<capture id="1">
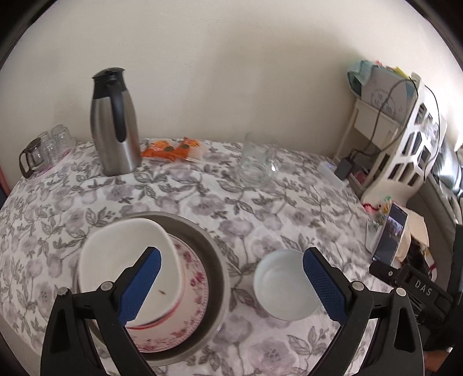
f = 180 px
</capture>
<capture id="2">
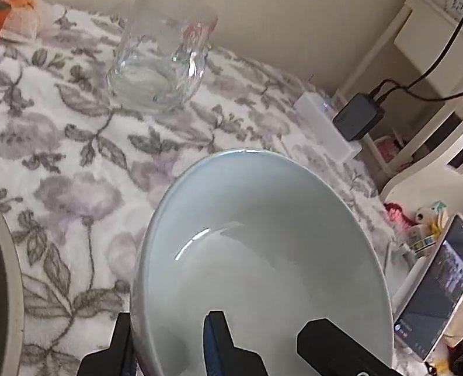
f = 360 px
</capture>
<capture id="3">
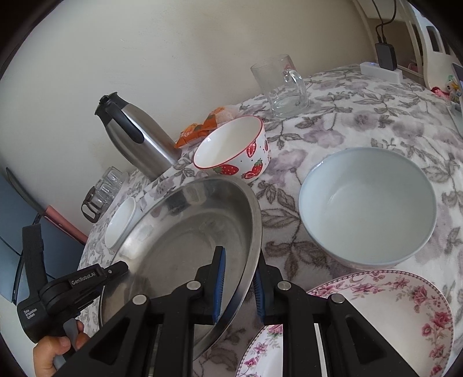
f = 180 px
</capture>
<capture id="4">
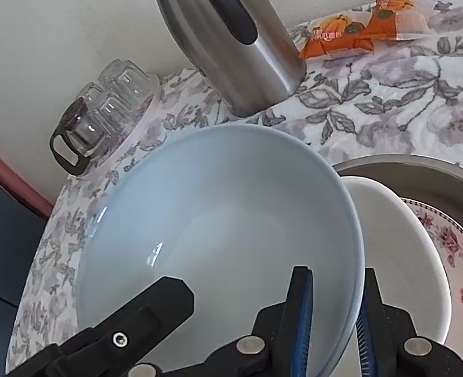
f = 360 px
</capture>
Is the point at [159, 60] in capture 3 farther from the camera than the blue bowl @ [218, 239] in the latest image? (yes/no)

Yes.

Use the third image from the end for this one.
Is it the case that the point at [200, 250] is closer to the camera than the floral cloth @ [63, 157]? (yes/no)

Yes.

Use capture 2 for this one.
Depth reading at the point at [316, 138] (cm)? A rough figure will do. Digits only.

51

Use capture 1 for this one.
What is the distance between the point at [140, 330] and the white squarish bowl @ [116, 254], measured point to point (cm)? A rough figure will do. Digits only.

11

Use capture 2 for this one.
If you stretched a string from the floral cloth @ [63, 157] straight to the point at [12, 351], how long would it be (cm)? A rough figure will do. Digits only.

19

